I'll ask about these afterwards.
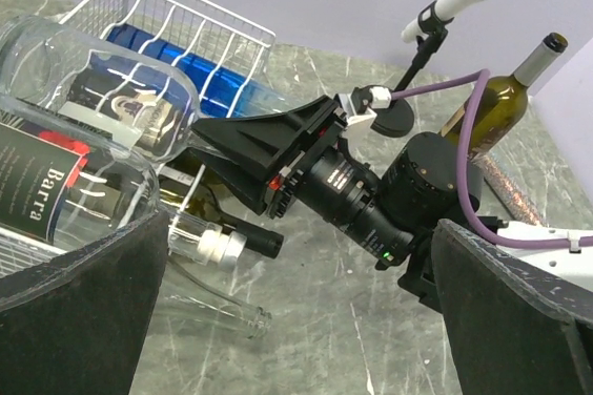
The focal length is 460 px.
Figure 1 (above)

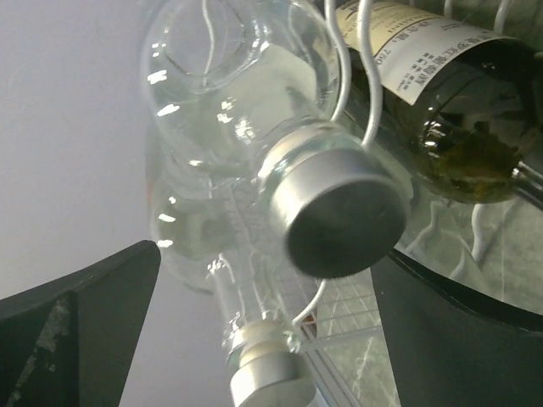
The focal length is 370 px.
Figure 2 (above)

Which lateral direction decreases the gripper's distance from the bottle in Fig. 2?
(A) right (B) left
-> A
